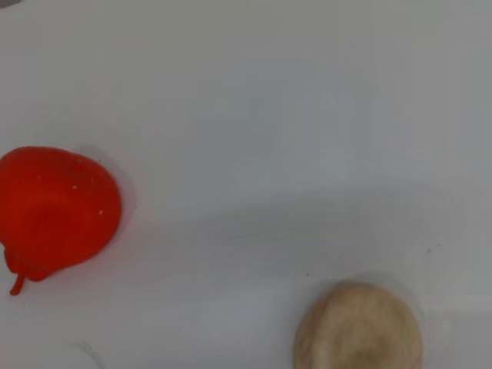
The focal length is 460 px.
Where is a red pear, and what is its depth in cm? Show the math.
Position in the image: (56, 208)
Edges: (60, 149), (60, 270)
Size in the image = 270 - 149 = 121 px
Real size ≈ 7.9 cm
Distance from the camera = focal length * real size / size in the image = 460 * 7.9 / 121 = 30.0 cm
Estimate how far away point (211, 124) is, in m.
0.32
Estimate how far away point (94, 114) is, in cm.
35.8
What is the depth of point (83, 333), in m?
0.31
